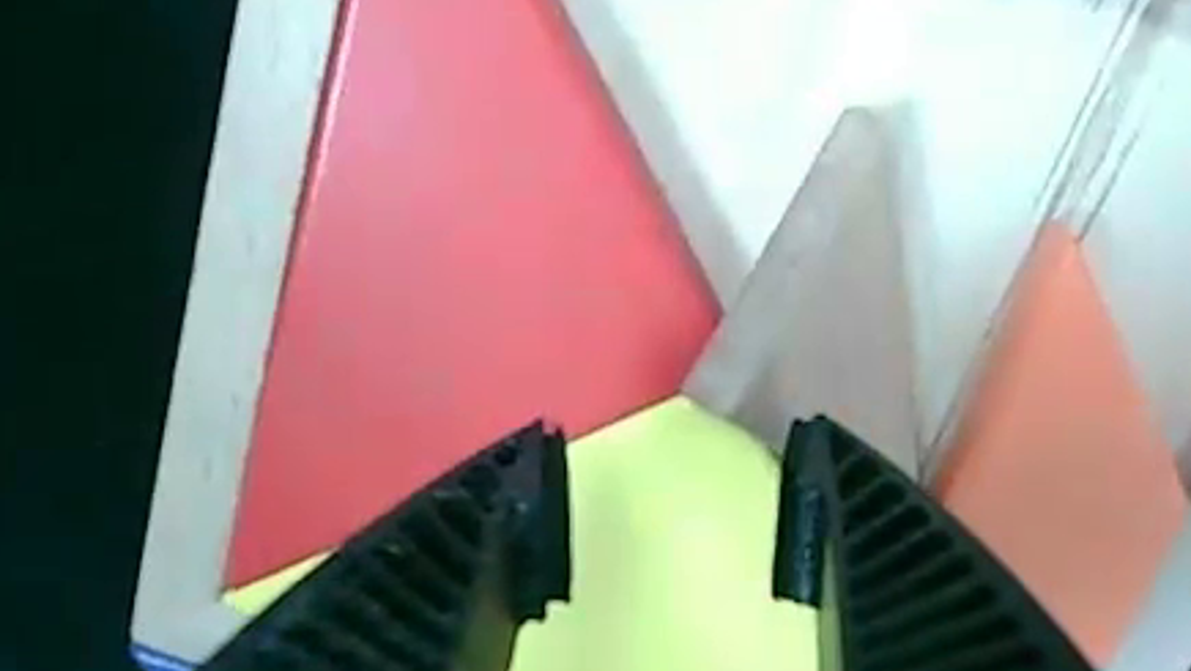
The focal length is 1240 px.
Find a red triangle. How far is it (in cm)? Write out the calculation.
Location: (469, 267)
Edges: (310, 166), (687, 247)
Size in the image = sqrt((687 - 310)**2 + (247 - 166)**2) = 386 px
Physical size ~ 4.2 cm
Distance = focal length * physical size / size in the image = 1240 * 4.2 / 386 = 13.5 cm
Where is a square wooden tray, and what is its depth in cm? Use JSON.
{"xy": [321, 20], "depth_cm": 12.7}
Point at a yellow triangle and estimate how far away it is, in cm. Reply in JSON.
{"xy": [674, 606], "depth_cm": 15.3}
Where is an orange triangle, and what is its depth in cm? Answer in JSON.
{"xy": [1058, 431], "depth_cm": 13.9}
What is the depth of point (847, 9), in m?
0.128
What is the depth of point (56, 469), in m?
0.155
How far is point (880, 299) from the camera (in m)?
0.136
